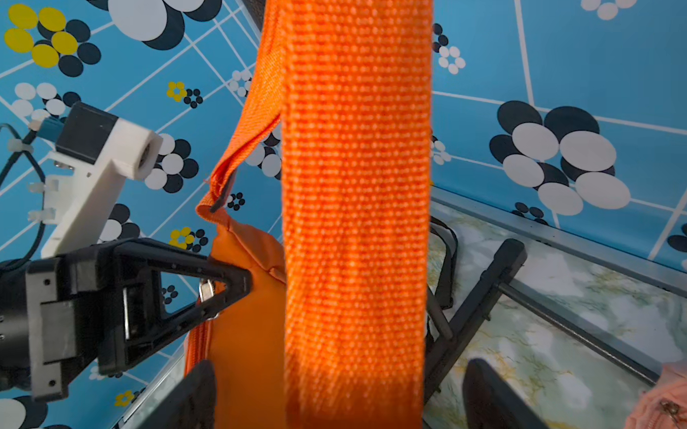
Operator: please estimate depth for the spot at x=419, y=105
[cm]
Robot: about 7.4 centimetres
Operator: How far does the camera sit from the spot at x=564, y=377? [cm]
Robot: about 39.0 centimetres
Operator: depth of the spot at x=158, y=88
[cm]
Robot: about 53.1 centimetres
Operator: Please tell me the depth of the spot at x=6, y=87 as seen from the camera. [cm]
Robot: about 41.7 centimetres
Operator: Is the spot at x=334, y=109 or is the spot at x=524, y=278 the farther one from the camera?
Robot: the spot at x=524, y=278
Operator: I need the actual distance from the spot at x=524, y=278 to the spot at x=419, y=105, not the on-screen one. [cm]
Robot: about 46.1 centimetres
